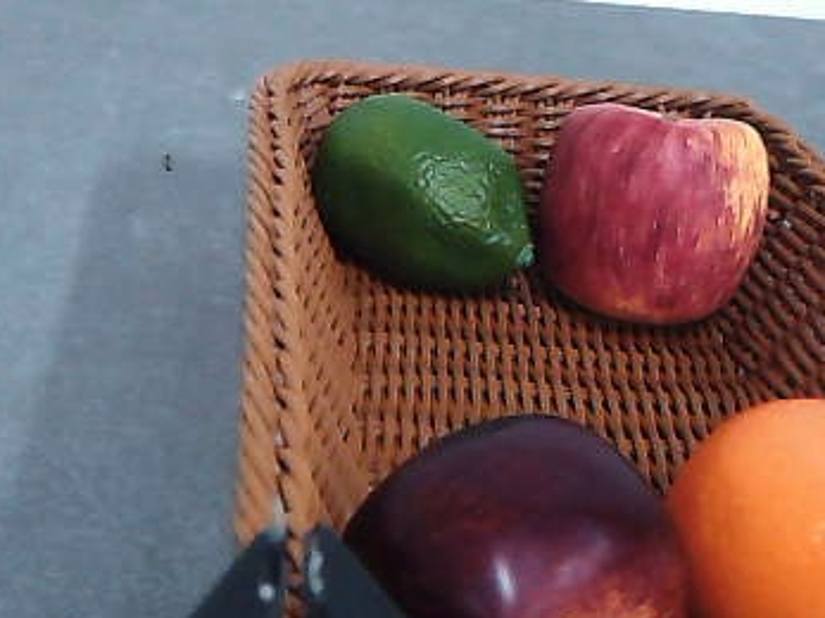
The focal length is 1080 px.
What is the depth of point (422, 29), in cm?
65.1
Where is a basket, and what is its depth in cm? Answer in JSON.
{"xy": [364, 369], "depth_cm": 33.6}
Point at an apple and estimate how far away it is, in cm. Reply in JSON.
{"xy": [650, 207], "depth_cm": 33.1}
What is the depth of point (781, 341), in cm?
34.6
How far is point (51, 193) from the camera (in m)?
0.434
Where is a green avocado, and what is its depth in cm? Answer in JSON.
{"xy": [419, 196], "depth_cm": 34.8}
